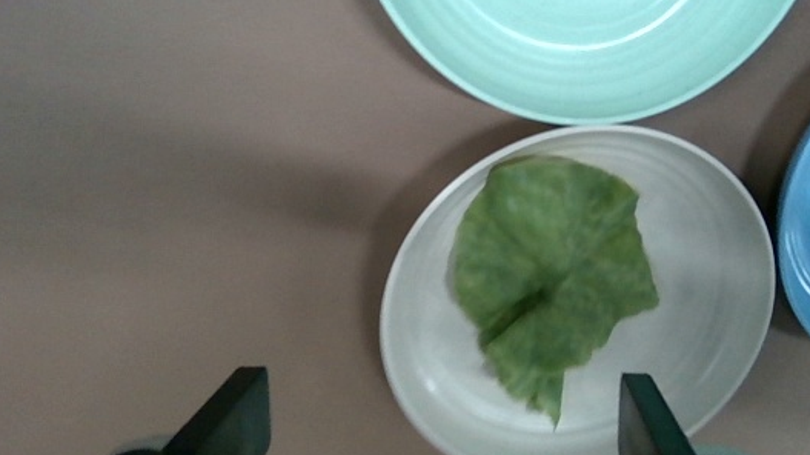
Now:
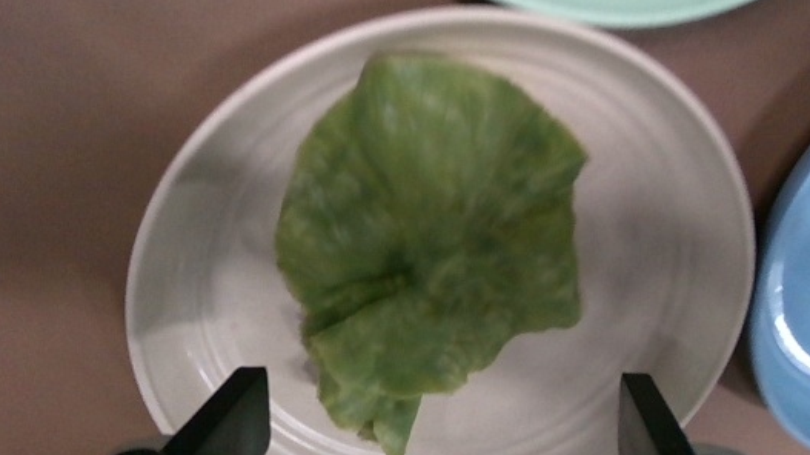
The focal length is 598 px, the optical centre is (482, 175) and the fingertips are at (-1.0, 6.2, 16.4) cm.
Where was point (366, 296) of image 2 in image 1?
[516, 313]
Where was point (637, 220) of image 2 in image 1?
[684, 228]
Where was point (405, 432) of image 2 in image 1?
[558, 399]
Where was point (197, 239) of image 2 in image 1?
[408, 298]
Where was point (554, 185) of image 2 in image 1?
[621, 217]
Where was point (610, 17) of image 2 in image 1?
[632, 115]
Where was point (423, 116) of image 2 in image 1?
[531, 197]
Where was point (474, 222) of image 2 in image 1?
[574, 252]
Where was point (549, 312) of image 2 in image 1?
[637, 300]
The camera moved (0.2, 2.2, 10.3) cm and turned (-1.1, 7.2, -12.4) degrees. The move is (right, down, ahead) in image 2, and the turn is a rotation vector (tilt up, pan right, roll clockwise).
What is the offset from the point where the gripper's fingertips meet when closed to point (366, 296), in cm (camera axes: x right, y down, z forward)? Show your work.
In image 1: (516, 313)
Lens distortion: small
Corrected for the turn = (516, 313) rotated by (1.1, -7.2, 12.4) degrees = (412, 298)
Disparity in x = 412 - 366 = 46 px
Pixels from centre = 412 - 482 = -70 px
Depth = (focal length × move right - pixels from centre × move ahead) / disparity = (598 × 0.2 - (-70) × 10.3) / 46 = (119.6 - (-721)) / 46 = 840.6 / 46 = 18.3 cm
Right of the camera = (x - centre x) × depth / focal length = (366 - 482) × 18.3 / 598 = -3.5 cm
Down from the camera = (y - centre y) × depth / focal length = (296 - 175) × 18.3 / 598 = 3.7 cm
Offset = (right, down, depth) - fingertips = (-3.5, 3.7, 18.3) - (-1.0, 6.2, 16.4) = (-2.5, -2.5, 1.9) cm
Would closing now pinch that exact spot? no
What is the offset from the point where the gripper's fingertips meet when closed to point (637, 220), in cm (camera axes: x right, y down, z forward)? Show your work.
In image 1: (684, 228)
Lens distortion: small
Corrected for the turn = (684, 228) rotated by (1.1, -7.2, 12.4) degrees = (589, 248)
Disparity in x = 589 - 637 = -48 px
Pixels from centre = 589 - 482 = 107 px
Depth = (focal length × move right - pixels from centre × move ahead) / disparity = (598 × 0.2 - 107 × 10.3) / (-48) = (119.6 - 1102.1) / (-48) = -982.5 / (-48) = 20.5 cm
Right of the camera = (x - centre x) × depth / focal length = (637 - 482) × 20.5 / 598 = 5.3 cm
Down from the camera = (y - centre y) × depth / focal length = (220 - 175) × 20.5 / 598 = 1.5 cm
Offset = (right, down, depth) - fingertips = (5.3, 1.5, 20.5) - (-1.0, 6.2, 16.4) = (6.3, -4.7, 4.1) cm
Would closing now pinch that exact spot? no
